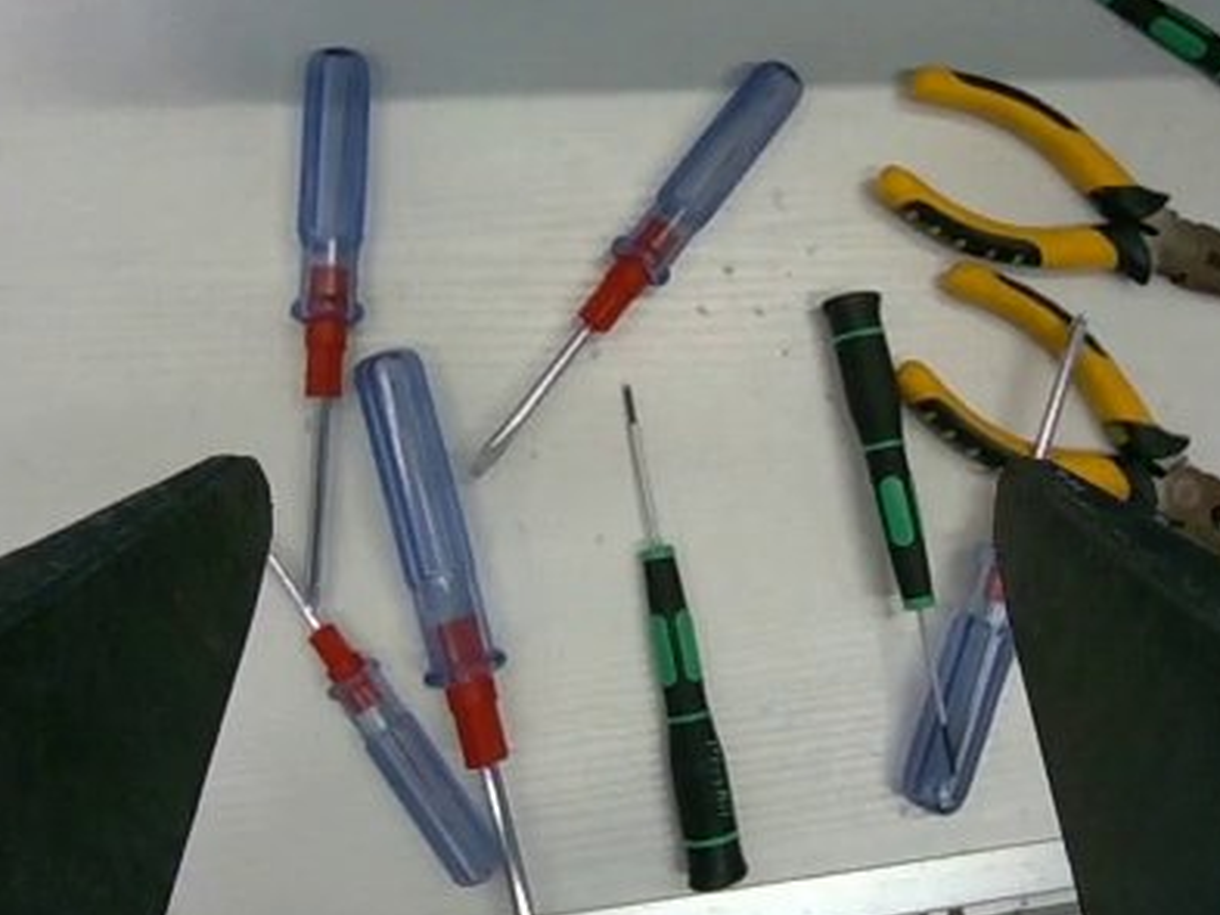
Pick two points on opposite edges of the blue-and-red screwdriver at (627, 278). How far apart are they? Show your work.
Physical span ≈ 15.8 cm
Endpoints: (473, 476), (790, 70)
Span in pixels = √((790 - 473)² + (476 - 70)²) = 515 px
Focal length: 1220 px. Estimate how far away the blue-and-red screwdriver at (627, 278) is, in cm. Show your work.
Distance from the camera = focal length · physical span / span in pixels = 1220 · 15.8 / 515 = 37.4 cm
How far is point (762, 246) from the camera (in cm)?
38.4
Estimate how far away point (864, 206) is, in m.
0.392
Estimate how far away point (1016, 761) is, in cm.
37.7
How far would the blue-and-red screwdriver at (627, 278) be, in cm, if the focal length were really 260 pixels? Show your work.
Distance from the camera = focal length · physical span / span in pixels = 260 · 15.8 / 515 = 8.0 cm
